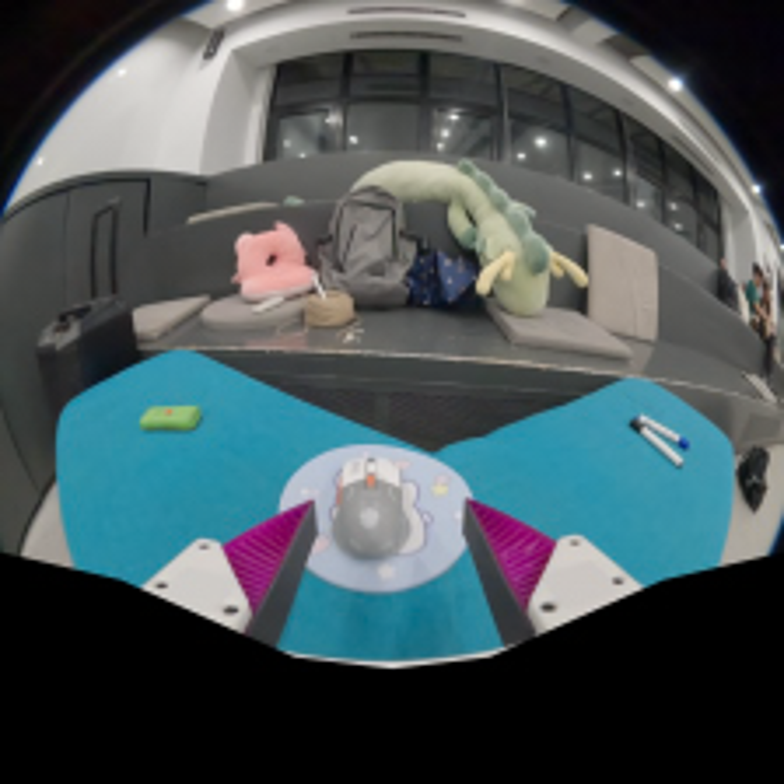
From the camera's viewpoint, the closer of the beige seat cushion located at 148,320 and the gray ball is the gray ball.
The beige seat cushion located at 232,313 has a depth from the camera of 85.1 cm.
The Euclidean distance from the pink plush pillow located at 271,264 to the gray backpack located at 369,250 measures 41.4 cm.
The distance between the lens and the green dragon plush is 80.5 cm.
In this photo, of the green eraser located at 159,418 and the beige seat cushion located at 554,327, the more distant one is the beige seat cushion.
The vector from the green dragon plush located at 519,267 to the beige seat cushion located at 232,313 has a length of 89.1 cm.
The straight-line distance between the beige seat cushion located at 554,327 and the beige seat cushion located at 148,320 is 143.8 cm.
